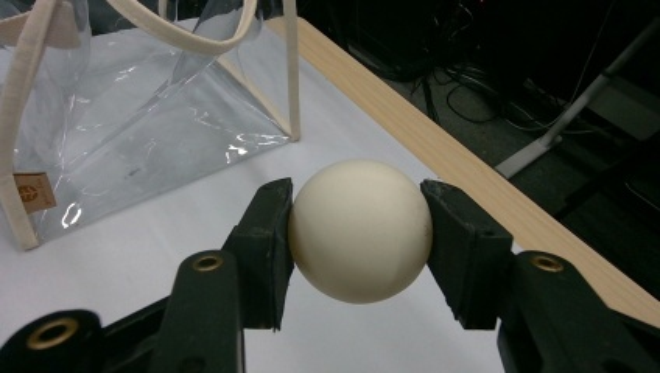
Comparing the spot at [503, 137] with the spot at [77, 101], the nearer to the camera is the spot at [77, 101].
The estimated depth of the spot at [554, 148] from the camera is 147.4 centimeters.
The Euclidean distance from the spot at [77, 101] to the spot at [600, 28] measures 167.5 centimeters.
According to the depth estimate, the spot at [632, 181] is 80.0 centimeters from the camera.
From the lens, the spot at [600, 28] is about 128.1 centimeters away.
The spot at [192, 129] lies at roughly 35.1 centimeters from the camera.
